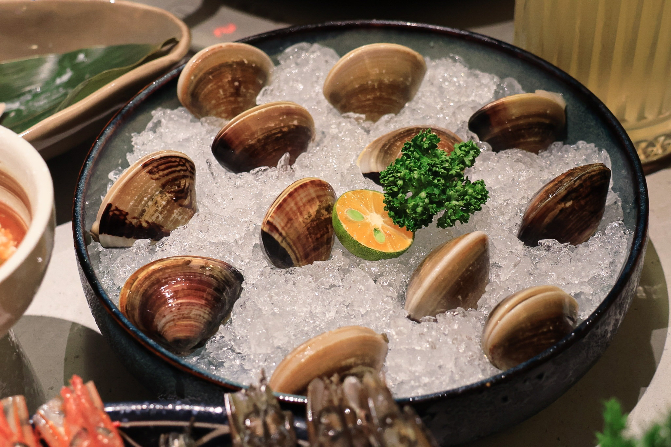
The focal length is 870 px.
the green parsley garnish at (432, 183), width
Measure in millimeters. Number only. 44
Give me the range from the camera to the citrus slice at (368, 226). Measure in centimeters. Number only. 39.9
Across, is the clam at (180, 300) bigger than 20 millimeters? Yes
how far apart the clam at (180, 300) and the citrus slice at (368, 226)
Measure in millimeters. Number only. 90
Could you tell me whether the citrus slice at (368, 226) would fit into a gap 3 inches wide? Yes
